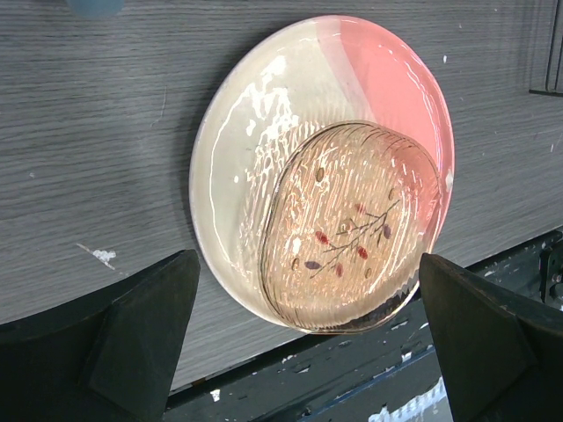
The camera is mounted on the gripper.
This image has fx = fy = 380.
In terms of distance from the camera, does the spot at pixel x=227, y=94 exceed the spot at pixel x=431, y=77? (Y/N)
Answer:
N.
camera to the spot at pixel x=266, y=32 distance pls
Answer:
Somewhere near 22.5 centimetres.
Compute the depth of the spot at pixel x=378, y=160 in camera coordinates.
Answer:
Close to 26.7 centimetres.
